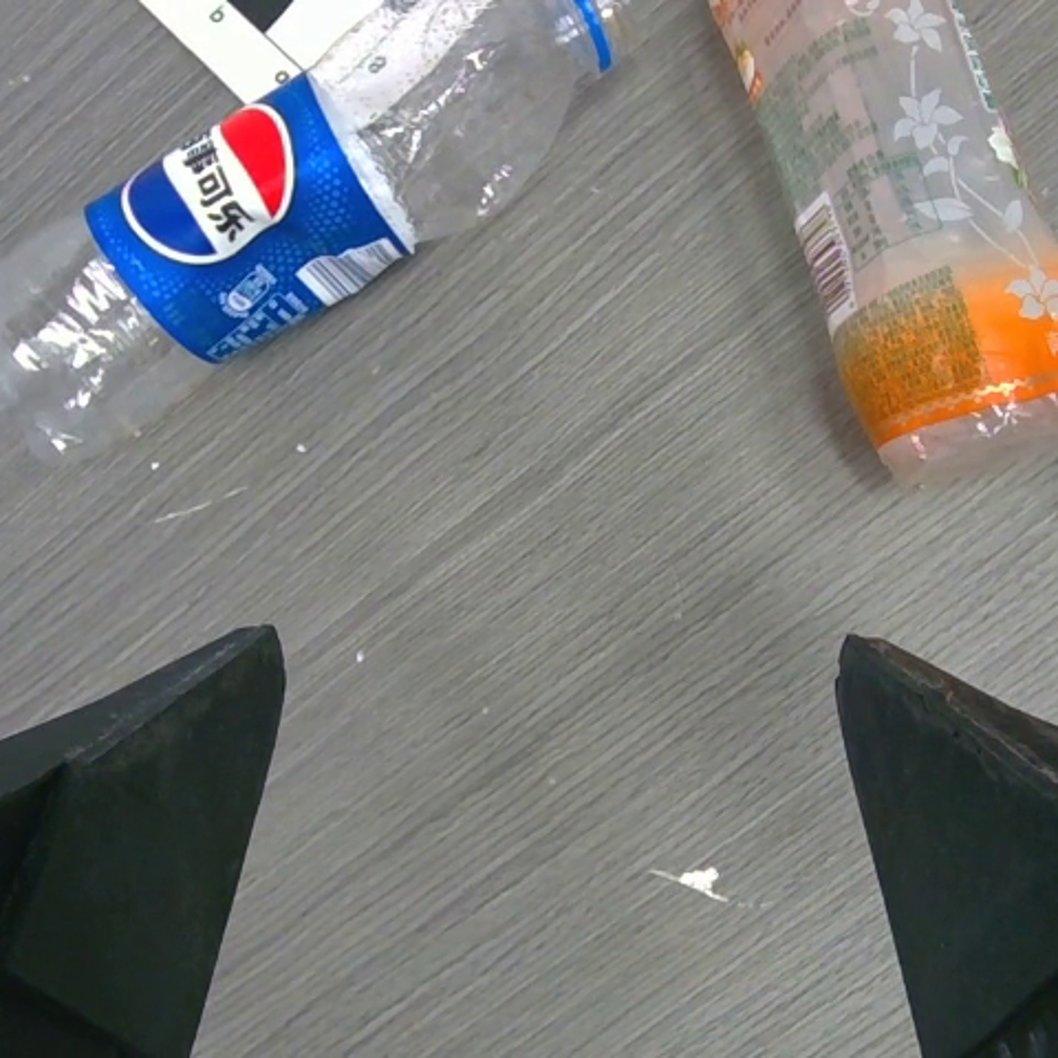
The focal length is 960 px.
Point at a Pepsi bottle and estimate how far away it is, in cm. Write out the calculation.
Location: (395, 144)
Edge pixels: (235, 113), (354, 291)
Size in pixels = √((354 - 235)² + (291 - 113)²) = 214 px
Actual size ≈ 6.1 cm
Distance = focal length × actual size / size in pixels = 960 × 6.1 / 214 = 27.4 cm
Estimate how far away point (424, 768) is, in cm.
30.3
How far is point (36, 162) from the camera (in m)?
0.35
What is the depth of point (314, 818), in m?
0.31
